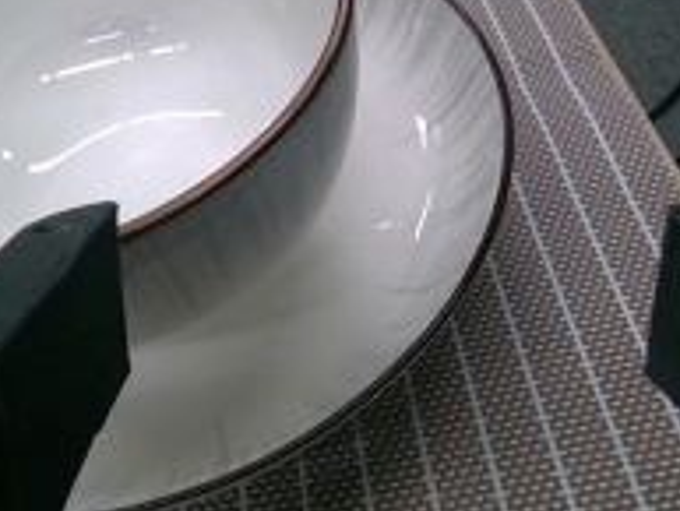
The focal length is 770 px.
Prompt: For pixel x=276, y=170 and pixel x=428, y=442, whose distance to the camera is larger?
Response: It's pixel x=428, y=442.

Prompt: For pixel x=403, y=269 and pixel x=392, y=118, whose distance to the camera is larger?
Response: It's pixel x=392, y=118.

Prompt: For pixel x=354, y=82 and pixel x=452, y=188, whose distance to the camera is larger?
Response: It's pixel x=452, y=188.

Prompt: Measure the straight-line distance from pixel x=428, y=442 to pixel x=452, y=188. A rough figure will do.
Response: Close to 2 inches.

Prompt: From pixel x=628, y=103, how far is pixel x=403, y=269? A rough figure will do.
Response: I get 3 inches.

